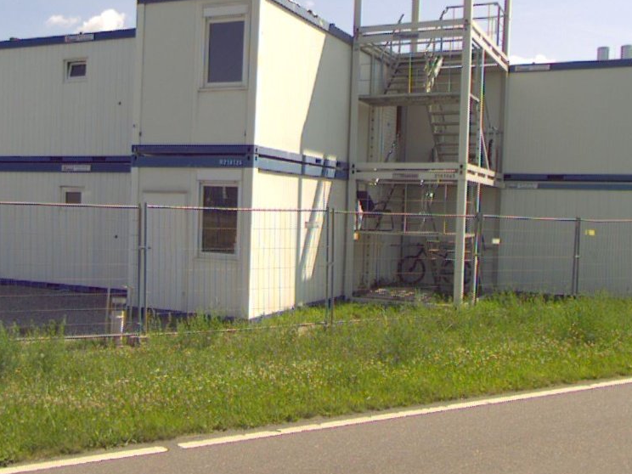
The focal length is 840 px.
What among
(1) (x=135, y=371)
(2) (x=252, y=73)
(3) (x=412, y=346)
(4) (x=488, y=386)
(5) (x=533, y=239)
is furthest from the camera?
(5) (x=533, y=239)

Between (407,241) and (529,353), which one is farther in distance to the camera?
(407,241)

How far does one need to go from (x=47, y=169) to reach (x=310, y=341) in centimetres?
1059

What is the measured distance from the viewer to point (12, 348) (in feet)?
25.7

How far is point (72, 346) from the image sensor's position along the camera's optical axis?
9.28 m

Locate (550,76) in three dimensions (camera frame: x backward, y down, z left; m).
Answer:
(-21.91, -3.79, -5.62)

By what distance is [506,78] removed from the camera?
22255 millimetres

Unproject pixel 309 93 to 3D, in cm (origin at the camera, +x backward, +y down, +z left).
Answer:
(-1664, -271, 17)

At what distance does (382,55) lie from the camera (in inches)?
724

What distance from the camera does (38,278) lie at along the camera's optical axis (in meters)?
18.5

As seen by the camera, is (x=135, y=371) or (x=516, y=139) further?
(x=516, y=139)

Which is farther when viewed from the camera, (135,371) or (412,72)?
(412,72)

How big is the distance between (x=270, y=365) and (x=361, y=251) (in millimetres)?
12077

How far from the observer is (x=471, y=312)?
41.8 ft

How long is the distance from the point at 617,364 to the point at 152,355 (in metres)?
4.93

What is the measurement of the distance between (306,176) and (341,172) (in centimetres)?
211

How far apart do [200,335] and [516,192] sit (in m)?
13.7

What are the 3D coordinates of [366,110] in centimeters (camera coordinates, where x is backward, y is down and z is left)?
(-1987, -282, -109)

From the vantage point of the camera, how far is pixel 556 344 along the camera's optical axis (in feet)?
32.9

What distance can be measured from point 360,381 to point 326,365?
0.37 metres

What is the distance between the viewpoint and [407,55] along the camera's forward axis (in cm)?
2129

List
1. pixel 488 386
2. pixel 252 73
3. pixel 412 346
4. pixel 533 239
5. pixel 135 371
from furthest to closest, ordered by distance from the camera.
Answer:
pixel 533 239, pixel 252 73, pixel 412 346, pixel 488 386, pixel 135 371

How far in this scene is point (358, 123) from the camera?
19.6 m
